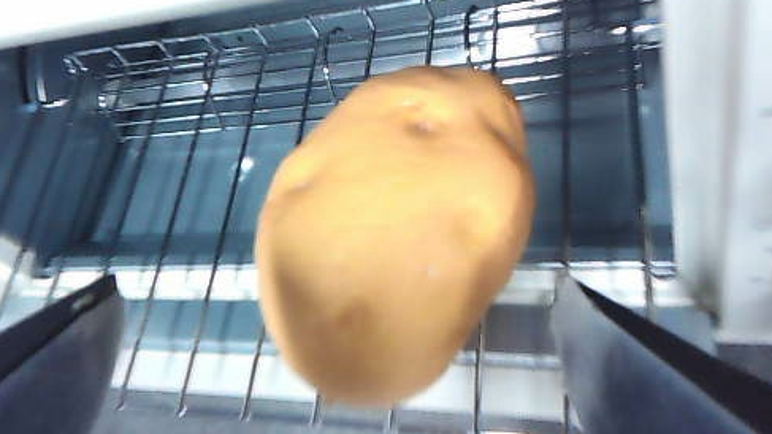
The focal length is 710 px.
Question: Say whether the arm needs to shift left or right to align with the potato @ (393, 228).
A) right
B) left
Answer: A

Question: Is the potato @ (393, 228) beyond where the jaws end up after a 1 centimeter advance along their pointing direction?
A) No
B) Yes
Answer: B

